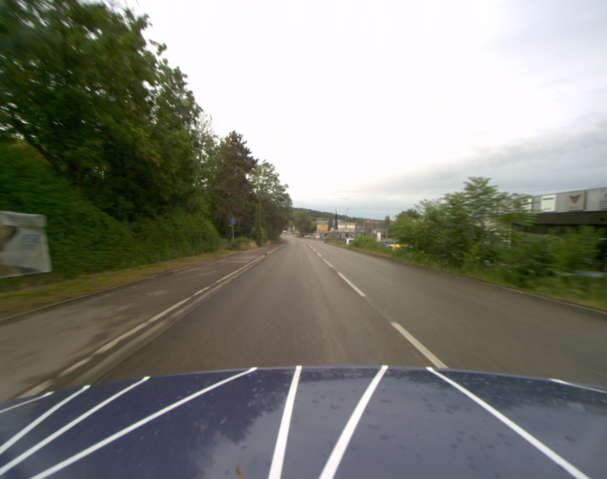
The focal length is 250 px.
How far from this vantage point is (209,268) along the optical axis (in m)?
11.9

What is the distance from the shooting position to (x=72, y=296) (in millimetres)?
5870

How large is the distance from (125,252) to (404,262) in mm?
12741

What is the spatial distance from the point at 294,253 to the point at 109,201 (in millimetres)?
14279

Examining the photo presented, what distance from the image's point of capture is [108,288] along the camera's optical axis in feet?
22.3

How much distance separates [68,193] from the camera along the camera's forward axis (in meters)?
7.07

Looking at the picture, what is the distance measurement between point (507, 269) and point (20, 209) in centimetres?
1249

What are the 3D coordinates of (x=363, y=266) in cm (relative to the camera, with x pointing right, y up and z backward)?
(310, -142, -1345)

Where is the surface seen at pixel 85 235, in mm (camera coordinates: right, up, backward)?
(-6640, 122, -7586)

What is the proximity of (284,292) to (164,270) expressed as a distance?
19.0 feet

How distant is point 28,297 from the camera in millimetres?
5664

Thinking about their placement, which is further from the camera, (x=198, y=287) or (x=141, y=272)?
(x=141, y=272)

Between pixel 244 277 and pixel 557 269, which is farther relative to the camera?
pixel 244 277

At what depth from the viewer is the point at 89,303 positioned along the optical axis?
5.62 metres

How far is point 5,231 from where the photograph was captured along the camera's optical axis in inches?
217

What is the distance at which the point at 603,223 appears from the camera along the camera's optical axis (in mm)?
21966

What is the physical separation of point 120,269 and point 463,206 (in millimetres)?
13285

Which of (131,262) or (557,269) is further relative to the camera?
(131,262)

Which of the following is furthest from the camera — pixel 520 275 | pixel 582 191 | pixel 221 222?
pixel 221 222

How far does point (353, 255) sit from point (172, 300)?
50.3ft

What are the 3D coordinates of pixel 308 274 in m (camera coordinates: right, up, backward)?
(0.20, -1.50, -10.84)

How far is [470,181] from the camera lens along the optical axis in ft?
30.0

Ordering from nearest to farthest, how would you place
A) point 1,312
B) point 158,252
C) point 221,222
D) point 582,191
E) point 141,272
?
point 1,312
point 141,272
point 158,252
point 582,191
point 221,222
